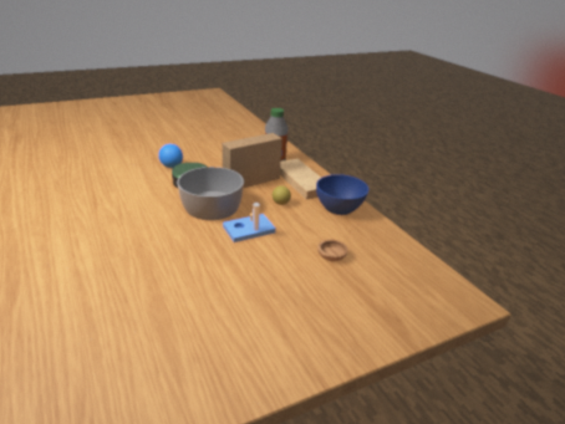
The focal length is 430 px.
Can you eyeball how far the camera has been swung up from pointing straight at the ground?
59 degrees

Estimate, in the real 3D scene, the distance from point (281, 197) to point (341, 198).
12.4 centimeters

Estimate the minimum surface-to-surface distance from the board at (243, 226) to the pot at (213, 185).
2.3 centimeters

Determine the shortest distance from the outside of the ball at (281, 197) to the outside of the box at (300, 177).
3.8 centimeters

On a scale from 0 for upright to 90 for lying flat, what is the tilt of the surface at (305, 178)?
89 degrees

